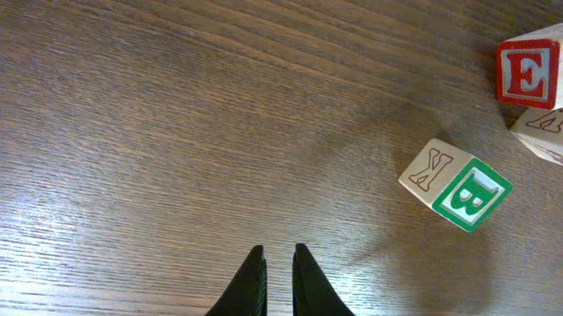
- the red-edged block left-right relation to gripper: right
- the red-edged block depth along approach from the fingertips: 2.3 inches
- Vertical direction from the gripper axis to the red-edged block in wrist view: up
